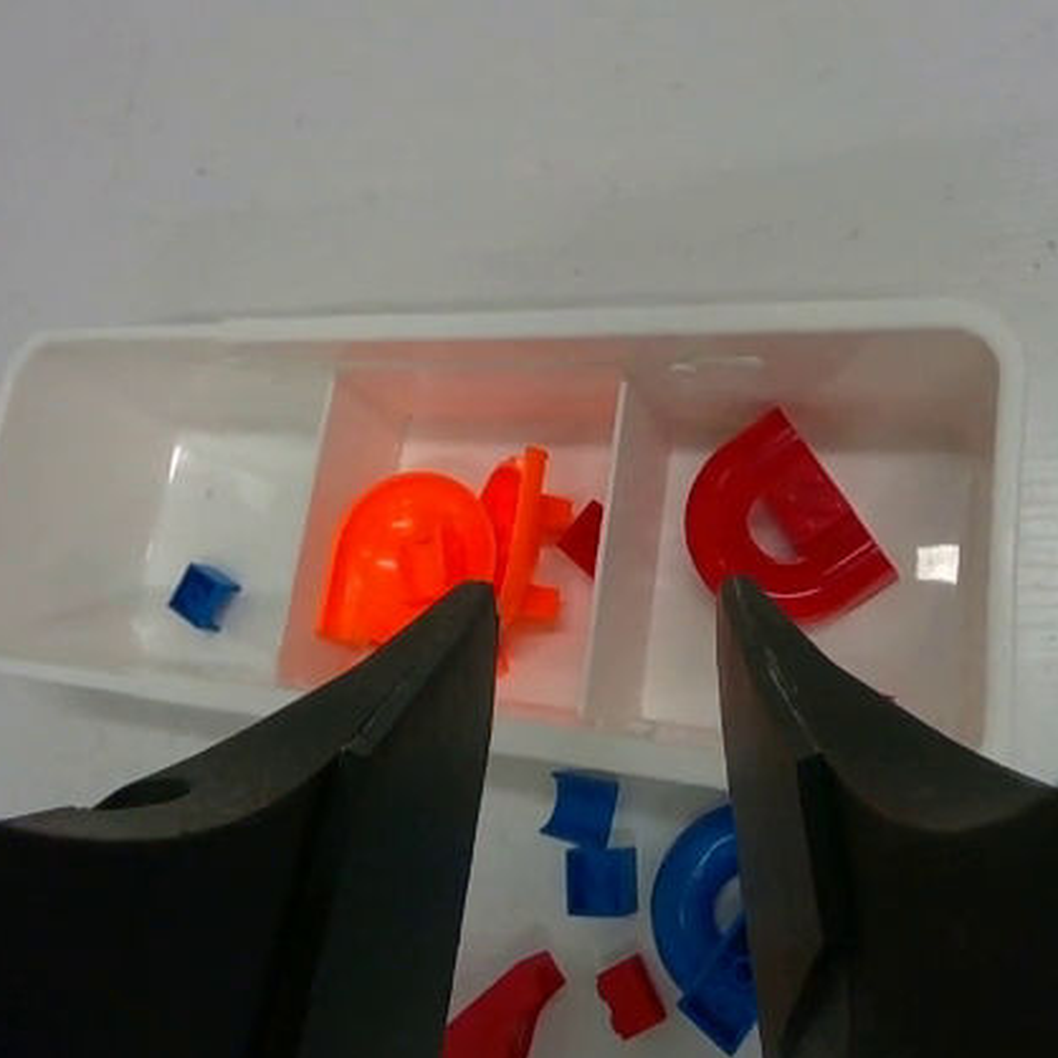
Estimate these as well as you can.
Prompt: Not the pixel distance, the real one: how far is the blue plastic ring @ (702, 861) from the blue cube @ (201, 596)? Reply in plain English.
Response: Around 17.7 centimetres, point to point.

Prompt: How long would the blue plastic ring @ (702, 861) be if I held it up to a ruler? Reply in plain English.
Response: About 3.8 centimetres.

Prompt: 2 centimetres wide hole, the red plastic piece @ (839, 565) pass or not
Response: no

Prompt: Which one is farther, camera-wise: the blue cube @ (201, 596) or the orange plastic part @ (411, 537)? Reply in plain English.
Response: The blue cube is further.

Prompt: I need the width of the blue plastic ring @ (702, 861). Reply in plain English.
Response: 1.6 centimetres, roughly.

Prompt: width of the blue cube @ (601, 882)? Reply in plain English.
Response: It's about 1.8 centimetres across.

